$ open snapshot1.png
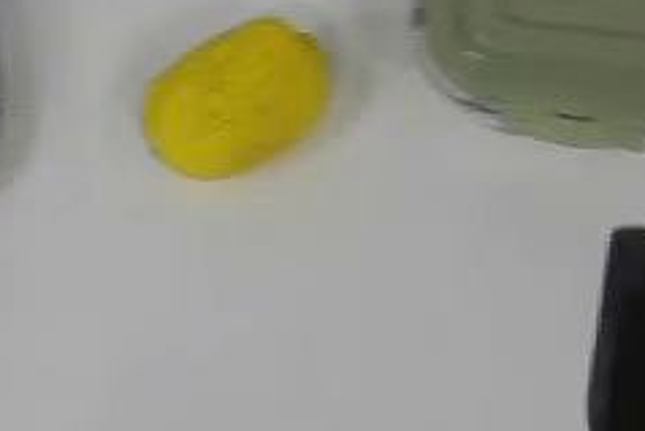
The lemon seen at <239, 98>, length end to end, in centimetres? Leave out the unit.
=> 7.2
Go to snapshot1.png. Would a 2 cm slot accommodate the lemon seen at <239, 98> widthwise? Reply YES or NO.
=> NO
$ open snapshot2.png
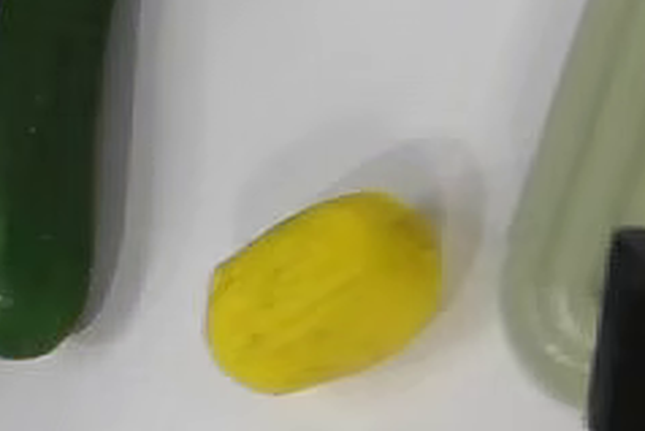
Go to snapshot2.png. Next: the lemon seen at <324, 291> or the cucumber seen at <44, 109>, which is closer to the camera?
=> lemon
